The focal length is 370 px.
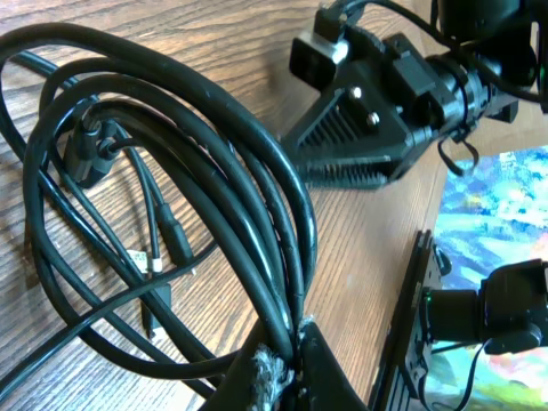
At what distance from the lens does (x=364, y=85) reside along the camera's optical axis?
8.78 inches

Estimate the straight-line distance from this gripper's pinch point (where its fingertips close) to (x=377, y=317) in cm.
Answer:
34.2

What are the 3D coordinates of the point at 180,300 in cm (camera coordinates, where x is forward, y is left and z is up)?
(20.3, 5.0, -5.2)

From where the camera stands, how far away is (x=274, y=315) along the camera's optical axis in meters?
0.077

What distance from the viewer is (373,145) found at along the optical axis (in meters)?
0.218

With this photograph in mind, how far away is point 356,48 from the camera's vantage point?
0.264 metres

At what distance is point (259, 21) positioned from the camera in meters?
0.299

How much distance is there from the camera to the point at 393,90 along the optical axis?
22.2cm

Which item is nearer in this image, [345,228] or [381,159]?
[381,159]

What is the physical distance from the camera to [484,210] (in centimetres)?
94.8

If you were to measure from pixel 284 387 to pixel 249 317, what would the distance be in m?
0.174

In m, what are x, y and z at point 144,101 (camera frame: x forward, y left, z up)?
(0.082, 0.028, 0.023)

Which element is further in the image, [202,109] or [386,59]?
[386,59]

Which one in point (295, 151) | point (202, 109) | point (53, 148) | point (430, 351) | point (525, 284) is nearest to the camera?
point (202, 109)

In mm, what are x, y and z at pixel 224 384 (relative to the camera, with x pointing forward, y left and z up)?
(62, 8, -30)

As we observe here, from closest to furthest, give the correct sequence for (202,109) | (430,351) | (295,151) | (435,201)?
(202,109) < (295,151) < (430,351) < (435,201)

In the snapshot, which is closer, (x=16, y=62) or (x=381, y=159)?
(x=16, y=62)

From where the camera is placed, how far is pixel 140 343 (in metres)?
0.167

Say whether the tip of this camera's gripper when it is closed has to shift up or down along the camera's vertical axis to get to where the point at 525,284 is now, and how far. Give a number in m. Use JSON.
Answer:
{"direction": "down", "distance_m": 0.049}

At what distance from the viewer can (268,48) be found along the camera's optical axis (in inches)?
11.99

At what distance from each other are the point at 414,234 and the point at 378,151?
376mm

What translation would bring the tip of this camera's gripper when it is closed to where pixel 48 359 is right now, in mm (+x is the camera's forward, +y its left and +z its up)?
(49, 90, -24)

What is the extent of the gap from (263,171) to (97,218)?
11.4cm

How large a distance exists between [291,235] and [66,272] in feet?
0.360

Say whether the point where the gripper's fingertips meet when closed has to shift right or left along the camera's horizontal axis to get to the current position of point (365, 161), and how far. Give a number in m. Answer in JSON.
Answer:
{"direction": "right", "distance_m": 0.052}
